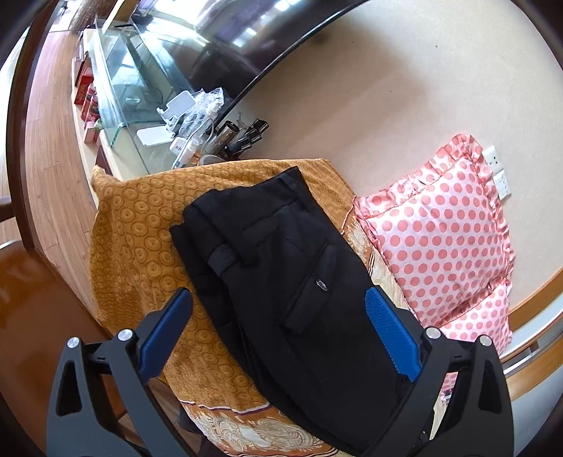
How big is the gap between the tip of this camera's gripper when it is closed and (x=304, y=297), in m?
0.031

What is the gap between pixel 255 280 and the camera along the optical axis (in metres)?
0.124

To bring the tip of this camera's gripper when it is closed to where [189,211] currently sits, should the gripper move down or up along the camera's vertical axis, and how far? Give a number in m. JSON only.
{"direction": "up", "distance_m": 0.047}

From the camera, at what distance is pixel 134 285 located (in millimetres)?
136

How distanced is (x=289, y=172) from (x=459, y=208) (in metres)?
0.502

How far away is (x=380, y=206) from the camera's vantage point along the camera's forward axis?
1.788 feet

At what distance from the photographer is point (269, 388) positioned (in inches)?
4.38

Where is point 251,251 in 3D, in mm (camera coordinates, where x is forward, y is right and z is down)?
(127, -17, 13)

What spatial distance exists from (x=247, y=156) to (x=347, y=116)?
37.5 centimetres

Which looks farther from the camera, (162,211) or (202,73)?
(202,73)

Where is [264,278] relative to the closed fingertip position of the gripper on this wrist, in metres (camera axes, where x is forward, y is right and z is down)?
(-0.001, -0.010, -0.005)

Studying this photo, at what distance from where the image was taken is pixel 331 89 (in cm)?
56.2

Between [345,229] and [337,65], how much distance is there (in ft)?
1.764

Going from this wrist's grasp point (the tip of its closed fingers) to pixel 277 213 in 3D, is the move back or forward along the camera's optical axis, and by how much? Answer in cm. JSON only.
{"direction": "forward", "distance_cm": 7.2}

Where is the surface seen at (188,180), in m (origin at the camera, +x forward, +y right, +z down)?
(0.163, -0.076, -0.041)

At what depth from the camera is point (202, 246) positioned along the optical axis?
121 millimetres

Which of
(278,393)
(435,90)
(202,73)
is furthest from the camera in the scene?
(202,73)

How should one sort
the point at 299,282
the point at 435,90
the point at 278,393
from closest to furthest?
the point at 278,393 → the point at 299,282 → the point at 435,90

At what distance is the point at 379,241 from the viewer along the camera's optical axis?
52.0cm

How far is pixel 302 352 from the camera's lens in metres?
0.131

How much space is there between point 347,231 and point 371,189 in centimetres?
29.4

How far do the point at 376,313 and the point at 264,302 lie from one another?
6.4 cm

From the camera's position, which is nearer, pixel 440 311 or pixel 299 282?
pixel 299 282

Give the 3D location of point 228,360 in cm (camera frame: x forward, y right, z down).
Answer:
(11.7, -3.3, 8.3)

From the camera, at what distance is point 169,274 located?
117mm

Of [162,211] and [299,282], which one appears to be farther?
[299,282]

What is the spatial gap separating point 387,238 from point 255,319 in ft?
1.601
